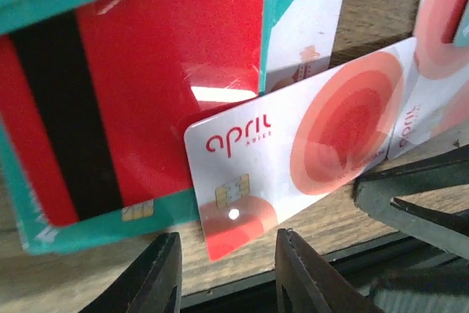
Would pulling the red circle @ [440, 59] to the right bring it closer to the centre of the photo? no
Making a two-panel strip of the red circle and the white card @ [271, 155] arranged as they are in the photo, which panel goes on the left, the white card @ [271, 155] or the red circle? the white card
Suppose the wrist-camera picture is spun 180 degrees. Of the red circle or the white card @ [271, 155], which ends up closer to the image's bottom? the red circle
